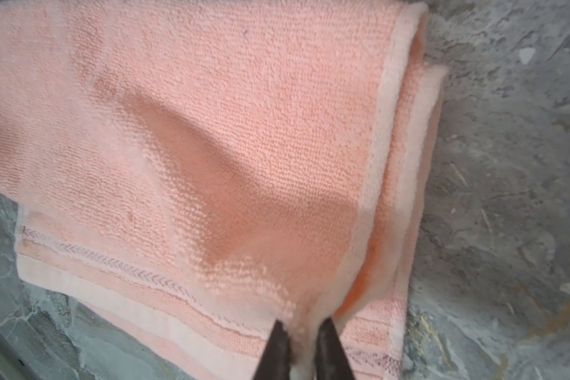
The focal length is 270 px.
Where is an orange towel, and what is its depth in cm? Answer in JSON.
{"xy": [205, 141], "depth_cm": 13.7}
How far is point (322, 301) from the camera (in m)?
0.09
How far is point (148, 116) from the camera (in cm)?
14.4
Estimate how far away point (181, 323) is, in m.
0.17
